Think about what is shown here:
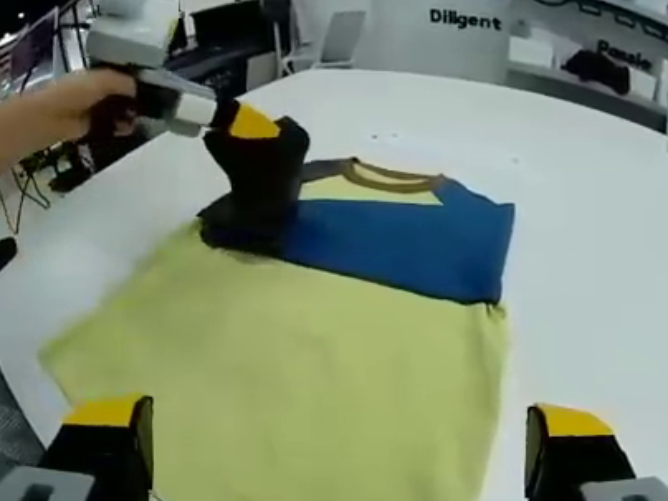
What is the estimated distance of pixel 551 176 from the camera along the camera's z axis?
17.03 inches

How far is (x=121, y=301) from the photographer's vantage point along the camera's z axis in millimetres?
290

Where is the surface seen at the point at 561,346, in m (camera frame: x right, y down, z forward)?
(0.177, 0.075, 0.223)

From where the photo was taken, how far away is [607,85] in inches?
53.66

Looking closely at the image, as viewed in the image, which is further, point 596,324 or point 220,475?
point 596,324

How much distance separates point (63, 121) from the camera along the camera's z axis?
193 millimetres

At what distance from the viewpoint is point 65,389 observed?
21.1cm

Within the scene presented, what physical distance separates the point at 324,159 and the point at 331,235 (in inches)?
6.89

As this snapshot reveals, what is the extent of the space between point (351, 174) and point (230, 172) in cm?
17.4

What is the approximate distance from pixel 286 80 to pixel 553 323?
3.346 ft

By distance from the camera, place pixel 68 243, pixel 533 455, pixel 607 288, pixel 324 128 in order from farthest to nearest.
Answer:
pixel 324 128, pixel 68 243, pixel 607 288, pixel 533 455

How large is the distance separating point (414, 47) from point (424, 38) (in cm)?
10.5

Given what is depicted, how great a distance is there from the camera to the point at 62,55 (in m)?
4.109

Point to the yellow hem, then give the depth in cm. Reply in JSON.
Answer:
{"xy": [295, 412], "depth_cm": 20.7}

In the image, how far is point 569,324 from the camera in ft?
0.778

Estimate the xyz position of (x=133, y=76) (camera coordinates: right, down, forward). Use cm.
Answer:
(-15.4, -13.3, 21.1)

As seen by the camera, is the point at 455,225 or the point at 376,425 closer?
the point at 376,425

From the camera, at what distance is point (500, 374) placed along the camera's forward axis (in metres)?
0.209
